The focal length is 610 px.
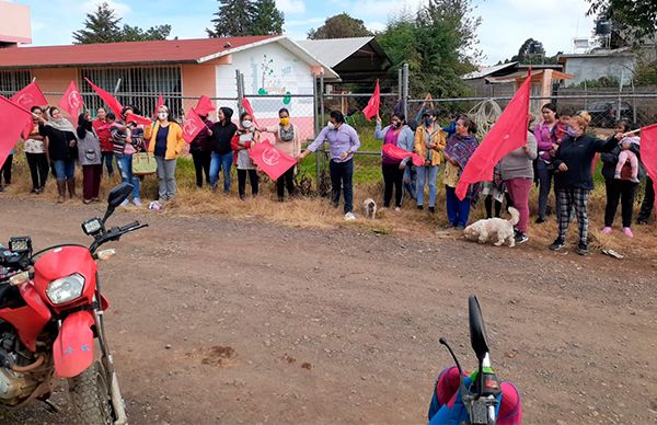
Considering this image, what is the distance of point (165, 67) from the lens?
19.6 meters

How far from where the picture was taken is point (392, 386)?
4.30 metres

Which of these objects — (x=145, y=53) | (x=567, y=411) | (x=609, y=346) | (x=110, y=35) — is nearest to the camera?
(x=567, y=411)

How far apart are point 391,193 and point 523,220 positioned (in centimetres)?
240

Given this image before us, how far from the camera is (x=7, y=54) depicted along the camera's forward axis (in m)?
24.3

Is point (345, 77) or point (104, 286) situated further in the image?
point (345, 77)

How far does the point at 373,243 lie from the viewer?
8.09 meters

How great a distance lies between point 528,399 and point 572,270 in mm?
3300

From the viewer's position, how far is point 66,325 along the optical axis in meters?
2.98

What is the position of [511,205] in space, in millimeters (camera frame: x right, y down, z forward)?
(2662, -103, 8812)

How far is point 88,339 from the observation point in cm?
296

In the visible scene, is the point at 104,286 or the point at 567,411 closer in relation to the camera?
the point at 567,411

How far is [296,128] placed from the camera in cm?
1063

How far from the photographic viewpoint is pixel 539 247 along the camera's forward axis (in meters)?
7.98

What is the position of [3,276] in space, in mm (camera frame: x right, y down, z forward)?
(-1823, 360, 3410)

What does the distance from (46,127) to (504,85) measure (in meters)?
26.9

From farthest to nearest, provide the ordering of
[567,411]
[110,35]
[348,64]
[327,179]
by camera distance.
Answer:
[110,35], [348,64], [327,179], [567,411]

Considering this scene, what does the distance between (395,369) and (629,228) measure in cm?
540

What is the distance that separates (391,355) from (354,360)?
0.32 metres

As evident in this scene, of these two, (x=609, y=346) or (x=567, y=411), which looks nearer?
(x=567, y=411)

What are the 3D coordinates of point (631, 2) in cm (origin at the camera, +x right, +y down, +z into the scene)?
(604, -418, 1212)

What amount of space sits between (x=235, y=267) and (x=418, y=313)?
2353 millimetres

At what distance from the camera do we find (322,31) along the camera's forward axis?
6862 cm
